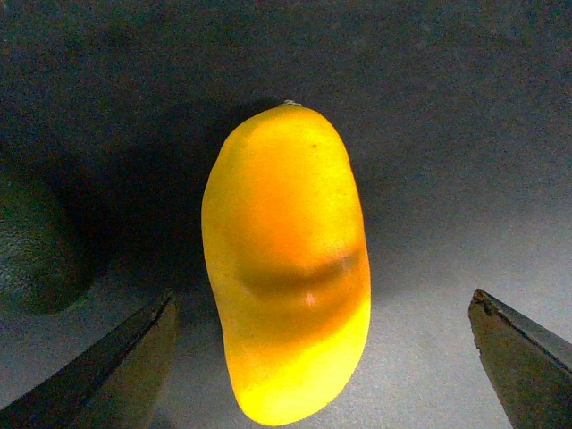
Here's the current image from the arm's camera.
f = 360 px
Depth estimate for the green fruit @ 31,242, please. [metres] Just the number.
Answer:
0.120
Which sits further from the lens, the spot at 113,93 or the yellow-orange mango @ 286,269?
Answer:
spot at 113,93
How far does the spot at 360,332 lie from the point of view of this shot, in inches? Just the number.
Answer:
4.8
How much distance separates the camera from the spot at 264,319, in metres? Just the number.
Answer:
0.112
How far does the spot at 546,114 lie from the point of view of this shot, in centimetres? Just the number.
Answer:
17.7
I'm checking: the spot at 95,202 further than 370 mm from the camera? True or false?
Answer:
False.
